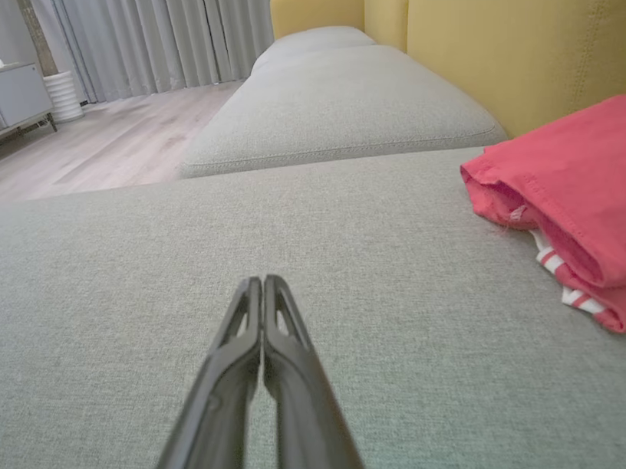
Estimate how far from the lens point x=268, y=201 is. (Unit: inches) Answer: It's roughly 13.5 inches from the lens.
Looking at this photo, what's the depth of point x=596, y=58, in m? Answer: Looks like 0.513 meters.
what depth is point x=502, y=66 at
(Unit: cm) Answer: Around 68.1 centimeters.
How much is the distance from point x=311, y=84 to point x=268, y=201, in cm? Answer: About 58.8 centimeters, straight-line.
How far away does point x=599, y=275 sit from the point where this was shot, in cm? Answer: About 20.0 centimeters.
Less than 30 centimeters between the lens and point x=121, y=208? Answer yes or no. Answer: No
